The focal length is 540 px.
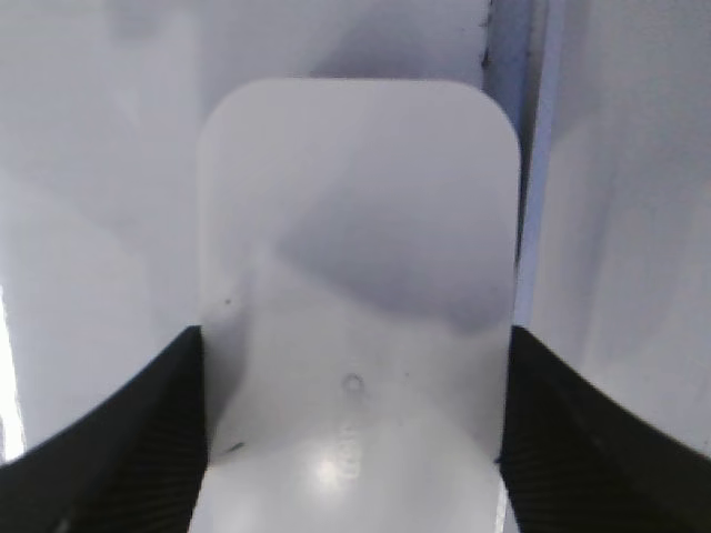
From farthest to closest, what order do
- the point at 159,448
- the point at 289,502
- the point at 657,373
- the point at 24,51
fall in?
the point at 657,373, the point at 24,51, the point at 289,502, the point at 159,448

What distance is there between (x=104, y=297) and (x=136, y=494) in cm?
8.9

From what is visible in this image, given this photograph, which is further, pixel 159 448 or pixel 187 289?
pixel 187 289

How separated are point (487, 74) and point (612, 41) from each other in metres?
0.034

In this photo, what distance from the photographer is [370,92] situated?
0.100 metres

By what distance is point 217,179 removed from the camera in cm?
10.2

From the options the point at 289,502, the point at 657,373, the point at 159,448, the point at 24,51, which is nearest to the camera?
the point at 159,448

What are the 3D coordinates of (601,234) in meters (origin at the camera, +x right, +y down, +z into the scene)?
(0.070, -0.003, 0.157)

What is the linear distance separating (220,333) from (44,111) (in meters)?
0.081

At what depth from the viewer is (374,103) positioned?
0.329 ft

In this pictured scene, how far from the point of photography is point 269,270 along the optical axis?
104mm

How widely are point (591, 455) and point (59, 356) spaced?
0.144 metres

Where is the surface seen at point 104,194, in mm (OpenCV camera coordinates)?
(-67, -14, 146)

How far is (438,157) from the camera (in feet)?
0.332

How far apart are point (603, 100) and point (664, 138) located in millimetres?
21

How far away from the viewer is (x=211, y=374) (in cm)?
10.8

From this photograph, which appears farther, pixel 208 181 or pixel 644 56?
pixel 644 56

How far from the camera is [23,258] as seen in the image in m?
0.149

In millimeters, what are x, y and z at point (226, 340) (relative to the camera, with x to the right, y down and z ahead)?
(-26, 18, 106)

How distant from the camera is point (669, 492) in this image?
0.064 m

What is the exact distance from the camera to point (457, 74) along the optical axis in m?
0.141
